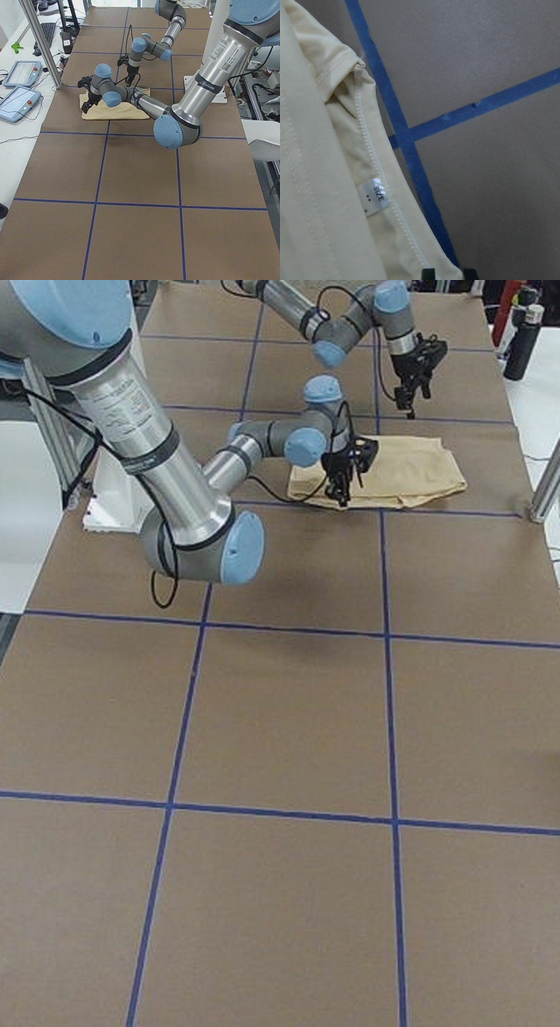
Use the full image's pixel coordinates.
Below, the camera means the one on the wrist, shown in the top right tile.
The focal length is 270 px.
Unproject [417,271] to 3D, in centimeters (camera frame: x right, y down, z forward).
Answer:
(-0.1, 8.0, 16.4)

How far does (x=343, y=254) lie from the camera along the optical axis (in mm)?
157

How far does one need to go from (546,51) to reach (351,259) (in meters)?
0.183

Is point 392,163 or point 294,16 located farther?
point 294,16

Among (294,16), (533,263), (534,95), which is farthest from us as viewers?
(294,16)

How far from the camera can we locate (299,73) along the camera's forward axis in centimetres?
18.4

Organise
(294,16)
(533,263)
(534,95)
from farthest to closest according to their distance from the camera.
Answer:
1. (294,16)
2. (534,95)
3. (533,263)

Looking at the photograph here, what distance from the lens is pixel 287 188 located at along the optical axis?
16.5cm

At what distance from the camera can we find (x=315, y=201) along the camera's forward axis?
164mm

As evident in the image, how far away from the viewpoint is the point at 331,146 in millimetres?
176

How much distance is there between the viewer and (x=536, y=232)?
0.530ft

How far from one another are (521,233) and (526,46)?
125 mm

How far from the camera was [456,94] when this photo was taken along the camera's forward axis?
0.187 m

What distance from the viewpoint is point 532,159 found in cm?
17.0

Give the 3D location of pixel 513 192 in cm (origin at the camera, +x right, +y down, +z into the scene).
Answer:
(5.8, 3.3, 16.8)

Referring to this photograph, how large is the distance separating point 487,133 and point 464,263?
8.3cm

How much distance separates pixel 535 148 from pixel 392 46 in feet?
0.411

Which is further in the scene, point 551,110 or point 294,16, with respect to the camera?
point 294,16

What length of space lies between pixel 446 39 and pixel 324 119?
0.104m

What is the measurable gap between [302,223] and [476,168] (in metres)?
0.111

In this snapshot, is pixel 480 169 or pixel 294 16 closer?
pixel 480 169

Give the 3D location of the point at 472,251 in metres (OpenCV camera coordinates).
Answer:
(0.032, 0.068, 0.165)

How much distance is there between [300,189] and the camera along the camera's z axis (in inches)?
6.47
